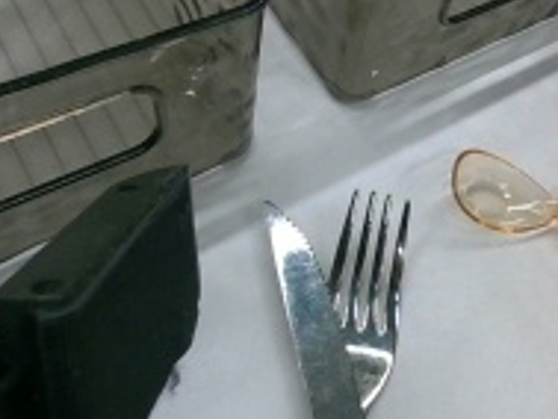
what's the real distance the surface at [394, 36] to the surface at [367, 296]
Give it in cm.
Roughly 8.6 centimeters

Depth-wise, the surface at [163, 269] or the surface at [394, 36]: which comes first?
The surface at [163, 269]

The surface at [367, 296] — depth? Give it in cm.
Roughly 20.6 centimeters

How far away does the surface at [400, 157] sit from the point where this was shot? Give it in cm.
Roughly 23.0 centimeters

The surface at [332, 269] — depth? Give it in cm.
Roughly 21.0 centimeters

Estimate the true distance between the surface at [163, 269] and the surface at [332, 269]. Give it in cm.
Roughly 12.5 centimeters

